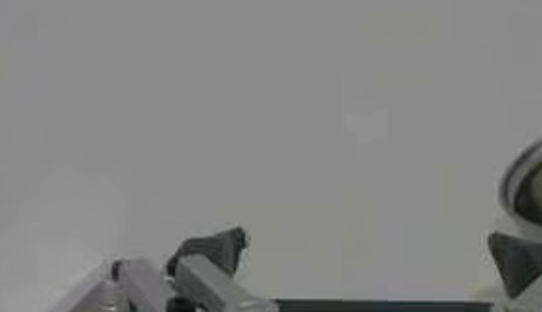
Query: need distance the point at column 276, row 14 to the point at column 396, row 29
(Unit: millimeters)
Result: 128
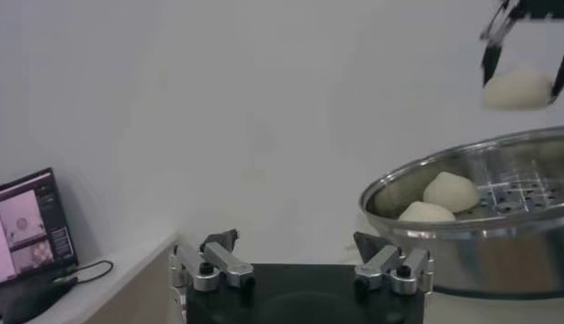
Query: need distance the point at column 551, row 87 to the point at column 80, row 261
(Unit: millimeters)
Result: 954
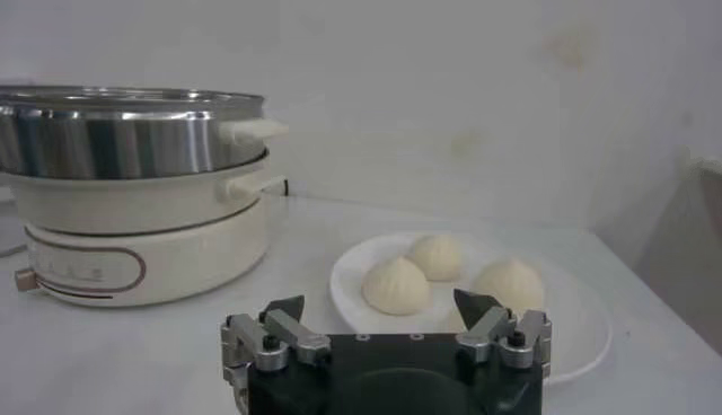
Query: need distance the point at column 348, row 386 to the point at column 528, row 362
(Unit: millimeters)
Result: 71
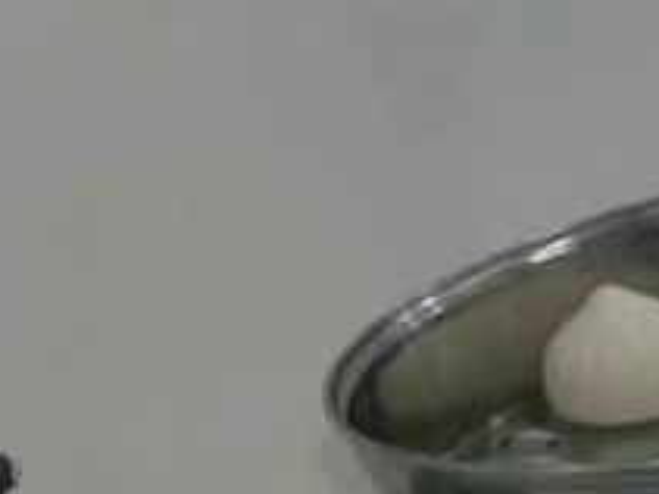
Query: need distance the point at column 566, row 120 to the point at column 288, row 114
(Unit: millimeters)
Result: 180
